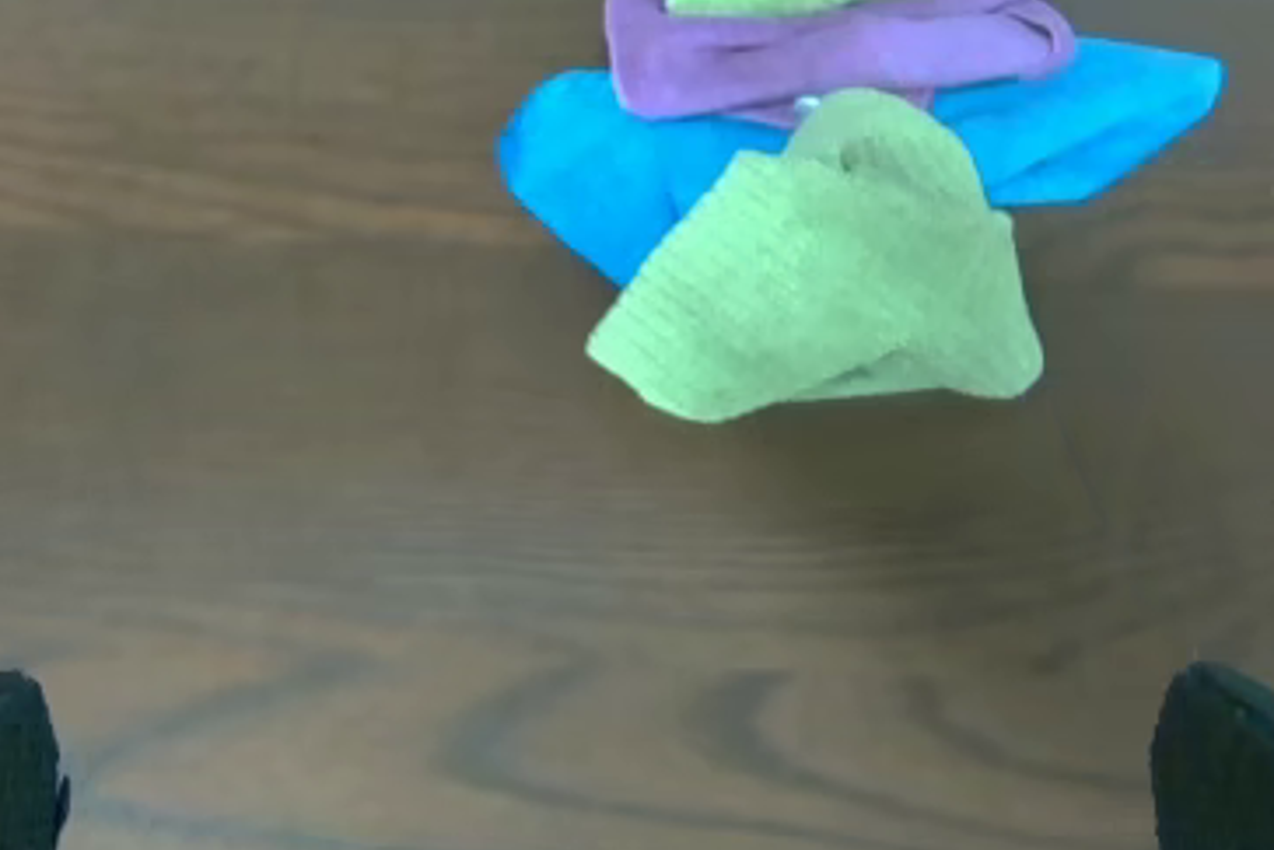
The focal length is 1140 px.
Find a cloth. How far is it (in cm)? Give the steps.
Pixel: (827, 288)
Edges: (649, 265), (1009, 238)
Size in the image = sqrt((1009 - 649)^2 + (265 - 238)^2) = 361 px
Real size: about 13.2 cm
Depth = focal length * real size / size in the image = 1140 * 13.2 / 361 = 41.7 cm
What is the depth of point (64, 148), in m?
0.506
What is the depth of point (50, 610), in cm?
41.6
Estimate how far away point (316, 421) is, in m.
0.458
